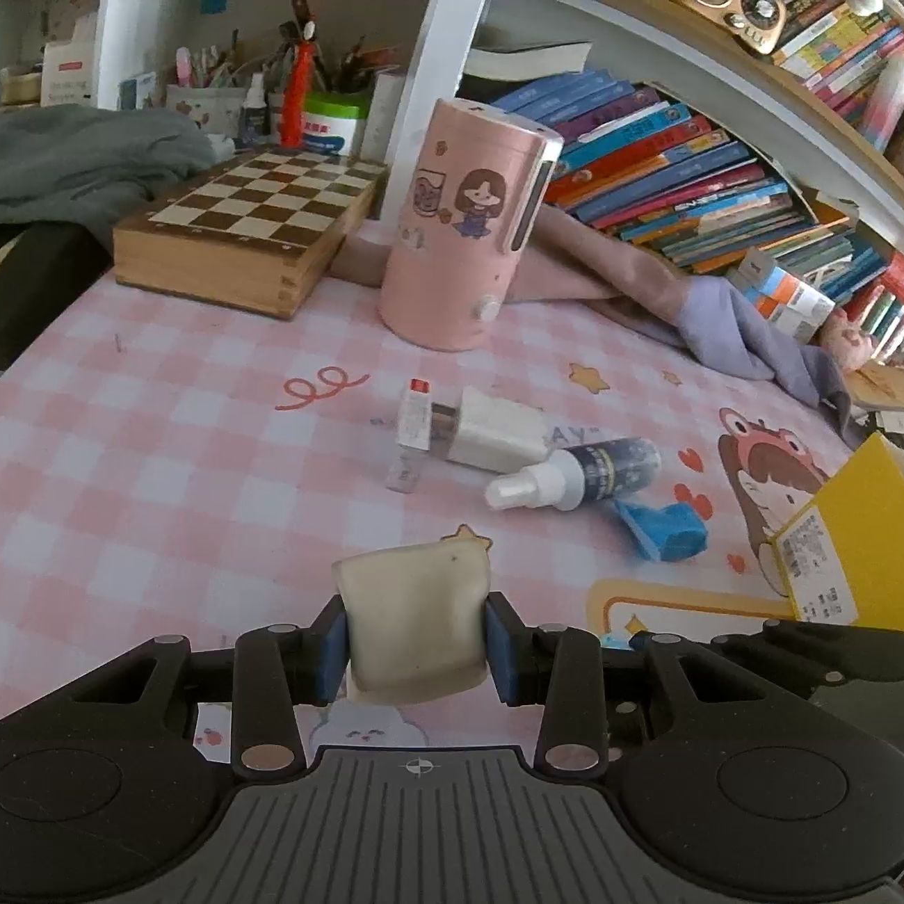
In a photo editor, should I drag the white foam block located at (x=414, y=603) left or right to bring it horizontally closer to the small bottle located at (x=580, y=475)?
A. left
B. right
B.
Starting at the camera, which would the arm touch after the shorter straight move, the white foam block located at (x=414, y=603) or the small bottle located at (x=580, y=475)?
A. the white foam block
B. the small bottle
A.
Which of the white foam block located at (x=414, y=603) or the small bottle located at (x=580, y=475) could the wrist camera touch with a longer straight move?
A. the small bottle
B. the white foam block
A.
In the camera image, which way does the gripper travel when it goes straight from the small bottle located at (x=580, y=475) over to the white foam block located at (x=414, y=603): right or left?
A. right
B. left
B.
